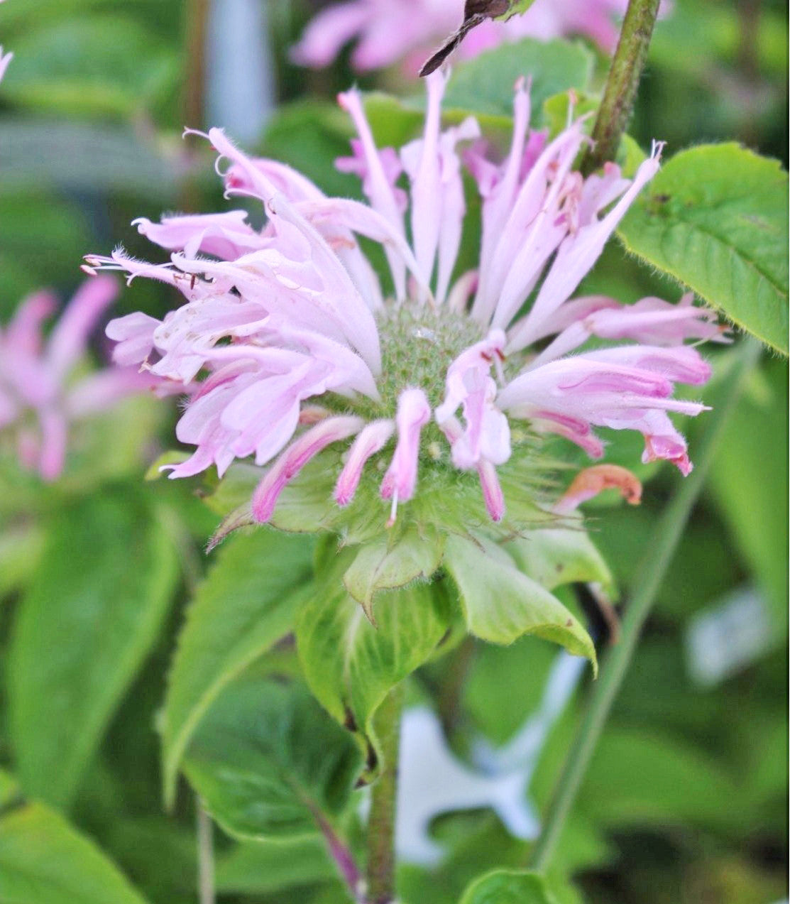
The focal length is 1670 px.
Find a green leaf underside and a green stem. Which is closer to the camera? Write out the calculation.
Green leaf underside: pixel (84, 635), depth: about 20.9 cm
Green stem: pixel (640, 609), depth: about 17.0 cm
Depths: 17.0 < 20.9
Closer to the camera: green stem
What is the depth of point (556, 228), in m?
0.151
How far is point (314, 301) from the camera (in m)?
0.148
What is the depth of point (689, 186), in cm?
15.6
